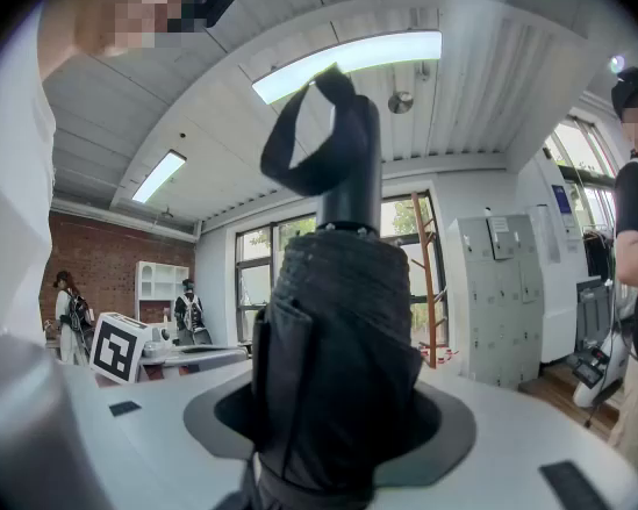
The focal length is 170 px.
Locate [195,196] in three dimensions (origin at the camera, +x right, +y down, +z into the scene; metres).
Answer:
(-2.069, -1.007, 2.604)

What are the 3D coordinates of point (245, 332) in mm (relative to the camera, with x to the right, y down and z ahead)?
(-1457, 1502, 3119)

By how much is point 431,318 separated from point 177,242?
4.405 m

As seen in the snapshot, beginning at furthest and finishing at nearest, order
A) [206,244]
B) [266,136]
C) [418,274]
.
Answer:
[206,244] → [418,274] → [266,136]

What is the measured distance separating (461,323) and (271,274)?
9.257 ft

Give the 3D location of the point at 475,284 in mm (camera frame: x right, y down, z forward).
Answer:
(1477, 245, 1285)

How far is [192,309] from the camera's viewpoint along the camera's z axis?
7.775 feet

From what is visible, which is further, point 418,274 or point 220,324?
point 220,324

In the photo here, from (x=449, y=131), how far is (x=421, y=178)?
69.7cm

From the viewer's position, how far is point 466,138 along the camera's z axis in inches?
62.43

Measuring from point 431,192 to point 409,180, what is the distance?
365 millimetres

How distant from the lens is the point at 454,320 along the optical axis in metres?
1.613

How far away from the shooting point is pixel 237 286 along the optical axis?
3.255 meters

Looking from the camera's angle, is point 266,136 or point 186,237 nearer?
point 266,136

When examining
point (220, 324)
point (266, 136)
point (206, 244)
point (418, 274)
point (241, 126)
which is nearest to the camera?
point (241, 126)

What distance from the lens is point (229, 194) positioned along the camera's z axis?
2715 mm

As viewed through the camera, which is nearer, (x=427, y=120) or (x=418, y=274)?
(x=427, y=120)

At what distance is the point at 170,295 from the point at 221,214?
1.852 meters

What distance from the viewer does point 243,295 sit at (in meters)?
3.240

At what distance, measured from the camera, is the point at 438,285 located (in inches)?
79.57

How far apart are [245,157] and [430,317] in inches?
96.94

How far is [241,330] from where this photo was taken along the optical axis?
10.183 feet

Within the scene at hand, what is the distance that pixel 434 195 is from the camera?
207.7cm
